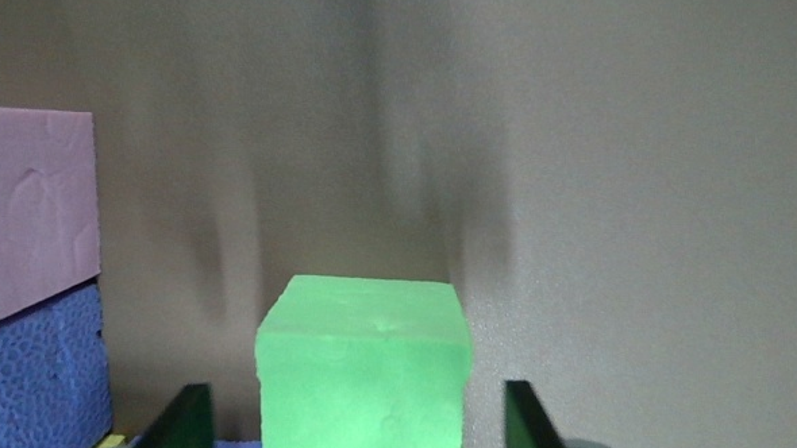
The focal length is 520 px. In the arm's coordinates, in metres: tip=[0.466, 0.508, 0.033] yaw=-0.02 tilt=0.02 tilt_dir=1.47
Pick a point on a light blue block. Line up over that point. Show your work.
Light blue block: at (34, 400)
Going straight down, the gripper lands at: (359, 390)
Offset right in the picture ≈ -0.101 m
Offset up in the picture ≈ -0.001 m
Picture right, in the arm's axes = (cos(yaw), sin(yaw)) = (cos(-0.02), sin(-0.02)) = (1.000, -0.020)
Picture up, in the arm's axes = (-sin(yaw), cos(yaw)) = (0.020, 1.000)
Move = offset right × picture right + offset up × picture up = -0.101 × (1.000, -0.020) + (-0.001) × (0.020, 1.000) = (-0.101, 0.001) m
Goal = tip + move = (0.466, 0.508) + (-0.101, 0.001) = (0.365, 0.509) m
Length of the move = √((-0.101)² + 0.001²) = 0.101 m
Lined up before the move (within 0.02 m)? 0.101 ≥ 0.02, so no
